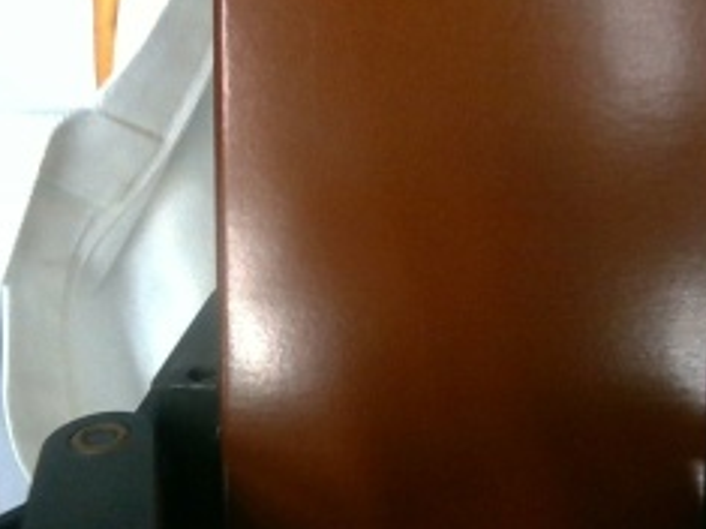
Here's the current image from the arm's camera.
- Does the point at (136, 269) lie beyond 500 mm of the camera? True or false?
- False
- Does the point at (118, 244) lie beyond 490 mm of the camera? True or false?
- False
- Does the point at (19, 428) lie beyond 100 mm of the camera? True or false?
- True
- Does the point at (85, 193) lie beyond 400 mm of the camera? True or false?
- False
